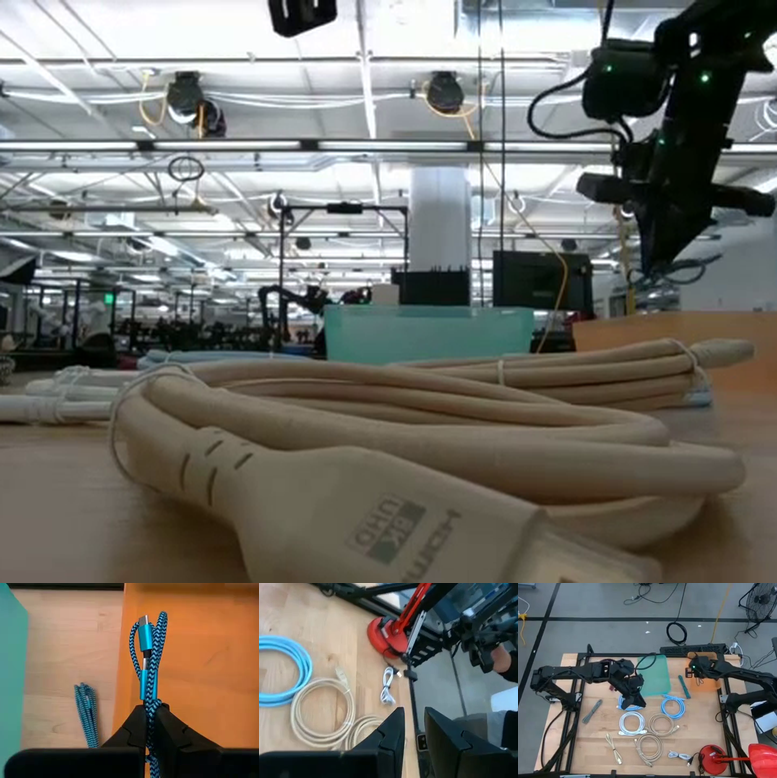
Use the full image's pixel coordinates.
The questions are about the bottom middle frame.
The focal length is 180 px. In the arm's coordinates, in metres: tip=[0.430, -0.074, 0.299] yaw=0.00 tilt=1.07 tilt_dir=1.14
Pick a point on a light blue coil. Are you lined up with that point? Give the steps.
Light blue coil: pixel (267, 672)
Going straight down, the gripper lands at: (303, 766)
Offset right in the picture ~ -0.110 m
Offset up in the picture ~ 0.157 m
Picture right, in the arm's axes = (cos(yaw), sin(yaw)) = (cos(0.00), sin(0.00)) = (1.000, 0.000)
Picture up, in the arm's axes = (-sin(yaw), cos(yaw)) = (0.000, 1.000)
Move = offset right * picture right + offset up * picture up = -0.110 * (1.000, 0.000) + 0.157 * (0.000, 1.000) = (-0.110, 0.157) m
Goal = tip + move = (0.430, -0.074) + (-0.110, 0.157) = (0.320, 0.083) m
Length of the move = sqrt((-0.110)**2 + 0.157**2) = 0.192 m
Lined up (within 0.02 m)? 0.192 >= 0.02, so no
